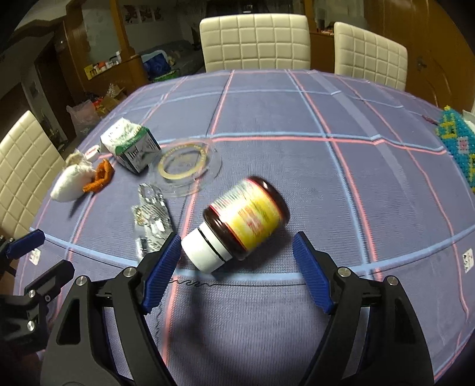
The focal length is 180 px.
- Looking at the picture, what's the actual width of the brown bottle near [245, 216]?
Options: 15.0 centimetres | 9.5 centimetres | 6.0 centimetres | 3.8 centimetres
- 3.8 centimetres
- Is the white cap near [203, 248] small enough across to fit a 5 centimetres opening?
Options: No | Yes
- Yes
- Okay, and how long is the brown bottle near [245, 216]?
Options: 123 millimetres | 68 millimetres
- 68 millimetres
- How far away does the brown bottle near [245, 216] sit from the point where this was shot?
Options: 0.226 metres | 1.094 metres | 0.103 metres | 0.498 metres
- 0.103 metres
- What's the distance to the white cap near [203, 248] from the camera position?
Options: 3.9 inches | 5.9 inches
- 3.9 inches
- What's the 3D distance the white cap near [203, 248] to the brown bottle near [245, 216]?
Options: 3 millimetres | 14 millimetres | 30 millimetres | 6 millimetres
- 30 millimetres
